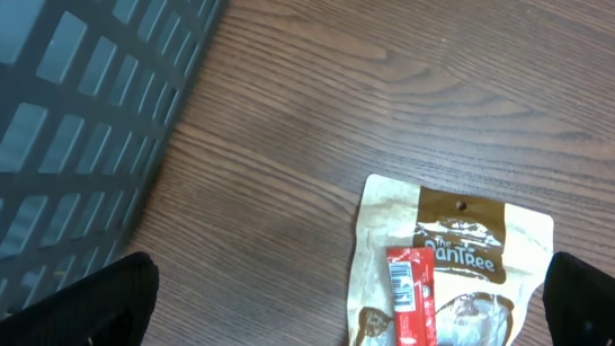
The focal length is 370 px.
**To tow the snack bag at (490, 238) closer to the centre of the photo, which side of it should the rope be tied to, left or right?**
Left.

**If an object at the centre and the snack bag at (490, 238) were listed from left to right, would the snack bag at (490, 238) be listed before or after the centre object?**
After.

